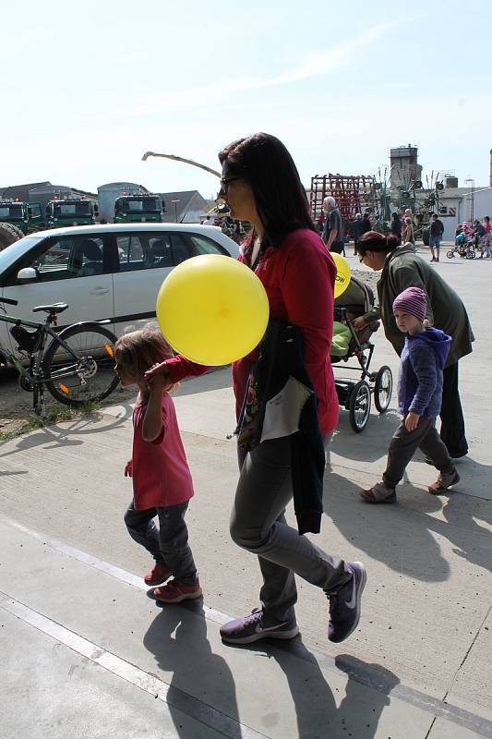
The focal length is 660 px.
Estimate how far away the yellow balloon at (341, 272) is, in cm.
516.8
